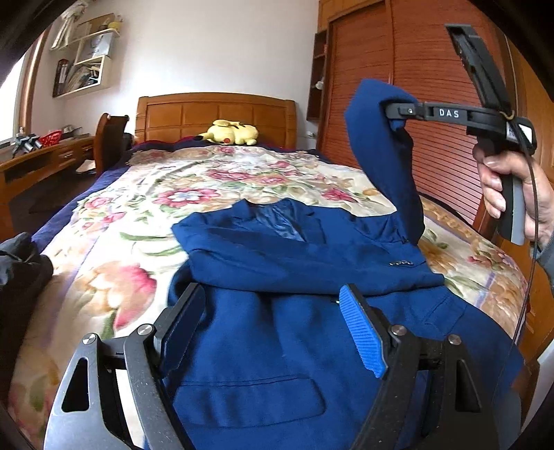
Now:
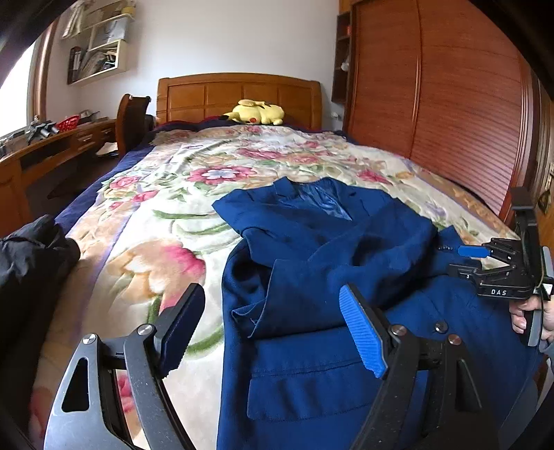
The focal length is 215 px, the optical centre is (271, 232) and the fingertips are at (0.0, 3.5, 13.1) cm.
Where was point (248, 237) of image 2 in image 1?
[191, 259]
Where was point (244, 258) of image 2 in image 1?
[186, 278]
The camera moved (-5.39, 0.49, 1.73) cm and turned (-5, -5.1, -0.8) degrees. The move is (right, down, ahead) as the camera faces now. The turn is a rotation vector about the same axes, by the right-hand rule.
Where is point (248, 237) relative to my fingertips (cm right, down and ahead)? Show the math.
In image 1: (191, 259)
Lens distortion: too large to triangulate
Depth ~ 26.1 cm
Right of the camera = (x - centre x) * depth / focal length = (248 - 271) * 26.1 / 215 = -2.8 cm
Down from the camera = (y - centre y) * depth / focal length = (237 - 232) * 26.1 / 215 = 0.6 cm
Offset = (right, down, depth) - fingertips = (-2.8, 0.6, 26.1) - (0.0, 3.5, 13.1) = (-2.8, -2.9, 13.0) cm
Between the fingers? no
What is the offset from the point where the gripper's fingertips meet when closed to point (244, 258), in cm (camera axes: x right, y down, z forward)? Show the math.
In image 1: (186, 278)
Lens distortion: too large to triangulate
Depth ~ 24.9 cm
Right of the camera = (x - centre x) * depth / focal length = (244 - 271) * 24.9 / 215 = -3.1 cm
Down from the camera = (y - centre y) * depth / focal length = (258 - 232) * 24.9 / 215 = 3.0 cm
Offset = (right, down, depth) - fingertips = (-3.1, 3.0, 24.9) - (0.0, 3.5, 13.1) = (-3.1, -0.5, 11.8) cm
Between the fingers? no
